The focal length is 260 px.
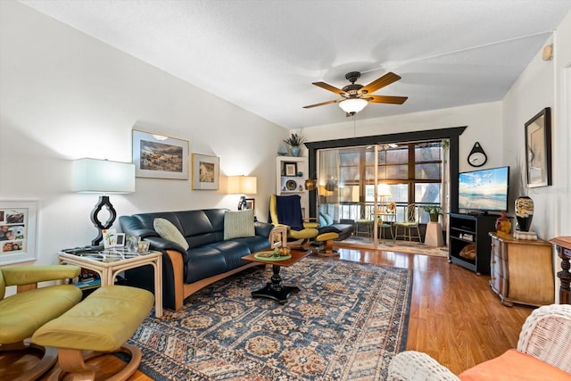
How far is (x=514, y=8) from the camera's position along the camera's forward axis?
7.04 ft

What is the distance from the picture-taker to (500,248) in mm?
2859

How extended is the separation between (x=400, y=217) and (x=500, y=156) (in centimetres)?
275

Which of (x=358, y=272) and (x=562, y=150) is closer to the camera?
(x=562, y=150)

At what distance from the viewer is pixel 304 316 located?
7.79 ft

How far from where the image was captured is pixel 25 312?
149cm

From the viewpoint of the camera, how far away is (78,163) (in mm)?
2354

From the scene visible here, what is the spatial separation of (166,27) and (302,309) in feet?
9.69

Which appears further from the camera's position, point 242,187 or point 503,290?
point 242,187

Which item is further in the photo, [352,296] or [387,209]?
[387,209]

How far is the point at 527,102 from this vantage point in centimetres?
316

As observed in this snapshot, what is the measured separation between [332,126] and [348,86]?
2619 mm

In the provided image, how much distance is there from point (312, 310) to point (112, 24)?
3.27 metres

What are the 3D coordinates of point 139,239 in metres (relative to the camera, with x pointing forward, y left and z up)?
(2.43, 1.37, -0.46)

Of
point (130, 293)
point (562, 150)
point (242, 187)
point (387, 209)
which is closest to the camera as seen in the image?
point (130, 293)

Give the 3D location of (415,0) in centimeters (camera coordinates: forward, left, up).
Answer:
(206, -103, 150)

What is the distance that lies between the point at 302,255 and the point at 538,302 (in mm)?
2345

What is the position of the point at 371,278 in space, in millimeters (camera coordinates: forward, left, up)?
(3430, -1137, -1166)

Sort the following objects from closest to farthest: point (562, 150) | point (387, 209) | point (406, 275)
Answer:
point (562, 150), point (406, 275), point (387, 209)

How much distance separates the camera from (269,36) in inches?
99.6

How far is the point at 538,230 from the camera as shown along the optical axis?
9.32 feet

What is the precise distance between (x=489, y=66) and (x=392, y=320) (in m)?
3.19

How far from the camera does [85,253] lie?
7.48 feet
